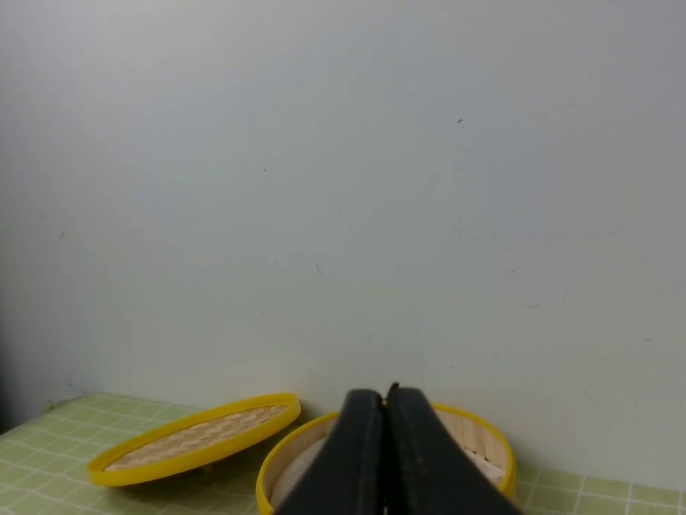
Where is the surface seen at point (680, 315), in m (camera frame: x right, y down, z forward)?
(0.318, 0.054, 0.604)

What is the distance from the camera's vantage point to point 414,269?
0.738 m

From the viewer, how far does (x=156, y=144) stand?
2.932ft

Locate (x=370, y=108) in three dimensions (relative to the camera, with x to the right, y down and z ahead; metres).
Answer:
(0.030, -0.163, 0.711)

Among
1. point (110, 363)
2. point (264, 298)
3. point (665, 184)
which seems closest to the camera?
point (665, 184)

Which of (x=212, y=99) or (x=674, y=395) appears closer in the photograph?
(x=674, y=395)

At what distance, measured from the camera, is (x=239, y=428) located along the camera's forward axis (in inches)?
34.12

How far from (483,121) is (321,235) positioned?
24.5 centimetres

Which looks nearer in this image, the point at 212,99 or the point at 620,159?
the point at 620,159

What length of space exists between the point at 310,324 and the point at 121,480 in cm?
28.4

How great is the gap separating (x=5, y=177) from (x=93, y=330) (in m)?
0.289

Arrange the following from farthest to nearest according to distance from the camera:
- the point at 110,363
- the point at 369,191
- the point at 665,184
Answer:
the point at 110,363
the point at 369,191
the point at 665,184

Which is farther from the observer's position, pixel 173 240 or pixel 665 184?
pixel 173 240

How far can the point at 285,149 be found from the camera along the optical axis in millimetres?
784

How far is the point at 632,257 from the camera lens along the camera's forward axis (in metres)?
0.612

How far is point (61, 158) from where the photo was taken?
1005 millimetres

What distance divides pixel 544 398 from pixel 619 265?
0.173 metres

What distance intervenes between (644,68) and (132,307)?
78.4 cm

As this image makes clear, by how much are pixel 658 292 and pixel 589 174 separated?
0.129 m

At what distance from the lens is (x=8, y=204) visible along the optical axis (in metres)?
1.107

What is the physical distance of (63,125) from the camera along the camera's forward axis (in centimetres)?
98.1

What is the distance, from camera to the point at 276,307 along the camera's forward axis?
865mm

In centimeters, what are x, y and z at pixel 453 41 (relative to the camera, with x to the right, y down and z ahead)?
(10.9, -21.3, 64.4)
